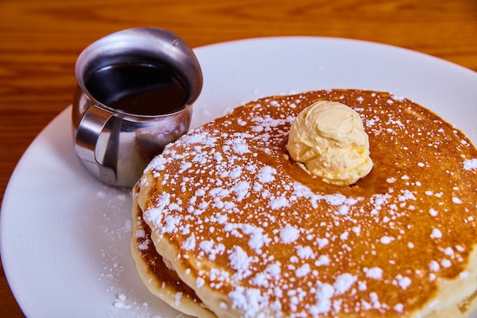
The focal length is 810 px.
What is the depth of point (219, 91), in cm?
46.0
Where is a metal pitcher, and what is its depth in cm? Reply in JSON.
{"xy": [120, 108], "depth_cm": 40.0}
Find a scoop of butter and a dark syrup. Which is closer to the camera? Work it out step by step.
Scoop of butter: pixel (331, 142), depth ≈ 35.3 cm
Dark syrup: pixel (138, 88), depth ≈ 41.0 cm
Comparison: 35.3 < 41.0
Answer: scoop of butter
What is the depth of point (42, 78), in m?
0.50
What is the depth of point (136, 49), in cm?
42.1
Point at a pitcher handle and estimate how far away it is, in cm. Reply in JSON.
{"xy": [91, 142], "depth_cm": 38.0}
